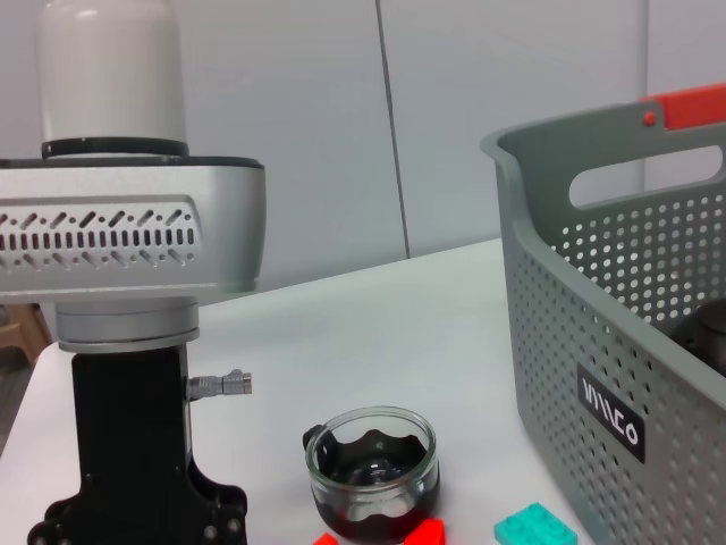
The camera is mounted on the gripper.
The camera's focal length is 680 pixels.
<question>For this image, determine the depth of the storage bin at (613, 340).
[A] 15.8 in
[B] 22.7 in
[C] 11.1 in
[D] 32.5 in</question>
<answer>C</answer>
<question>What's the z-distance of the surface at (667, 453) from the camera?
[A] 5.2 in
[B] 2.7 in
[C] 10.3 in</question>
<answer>C</answer>
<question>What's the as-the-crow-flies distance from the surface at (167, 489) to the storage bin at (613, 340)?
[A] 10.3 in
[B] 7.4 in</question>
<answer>B</answer>
